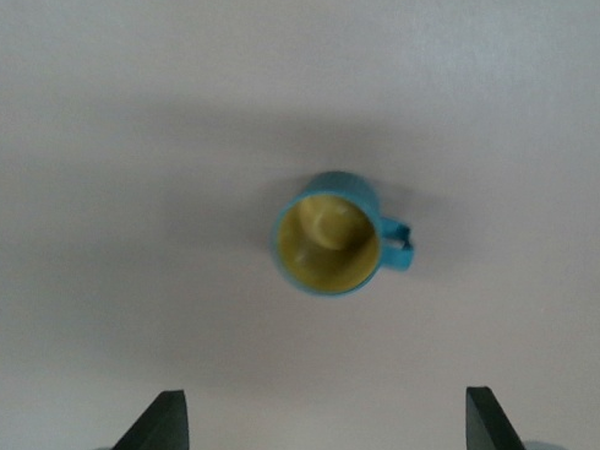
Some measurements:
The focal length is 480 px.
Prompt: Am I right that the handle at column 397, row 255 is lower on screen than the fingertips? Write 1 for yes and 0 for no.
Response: 0

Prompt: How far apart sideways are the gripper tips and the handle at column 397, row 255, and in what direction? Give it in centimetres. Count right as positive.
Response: +4.4

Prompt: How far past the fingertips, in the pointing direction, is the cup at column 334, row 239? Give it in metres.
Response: 0.273

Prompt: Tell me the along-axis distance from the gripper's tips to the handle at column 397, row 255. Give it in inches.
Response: 8.6

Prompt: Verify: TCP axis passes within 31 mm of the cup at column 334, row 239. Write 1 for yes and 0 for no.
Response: 1

